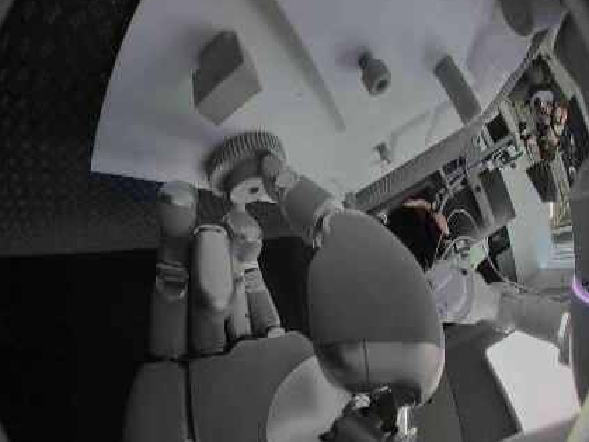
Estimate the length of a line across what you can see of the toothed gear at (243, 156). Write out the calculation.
Real size: about 5.2 cm
Edges: (208, 177), (277, 137)
Size in pixels = sqrt((277 - 208)^2 + (177 - 137)^2) = 80 px
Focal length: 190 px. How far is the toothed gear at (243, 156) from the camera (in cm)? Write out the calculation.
Distance = focal length * real size / size in pixels = 190 * 5.2 / 80 = 12.3 cm
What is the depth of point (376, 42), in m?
0.067
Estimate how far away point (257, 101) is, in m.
0.096
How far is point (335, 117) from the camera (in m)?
0.134
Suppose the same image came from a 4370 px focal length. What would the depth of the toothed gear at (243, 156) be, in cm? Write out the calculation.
Distance = focal length * real size / size in pixels = 4370 * 5.2 / 80 = 284.1 cm
